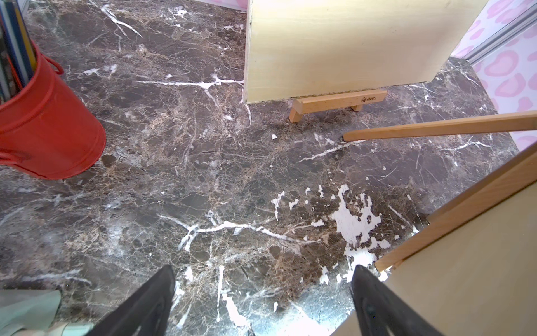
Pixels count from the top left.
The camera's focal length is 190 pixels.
fingertip offset to the easel at (306, 105) - 7.0 centimetres right, then 3.6 centimetres up, then 24.2 centimetres forward
the pale wooden board at (323, 47) horizontal offset from tool tip - 8.3 centimetres right
TCP to the pale wooden board at (323, 47) along tool axis - 23.4 centimetres
sideways and up-down end effector shift to the red bucket at (53, 137) - 20.0 centimetres left, then 3.2 centimetres up
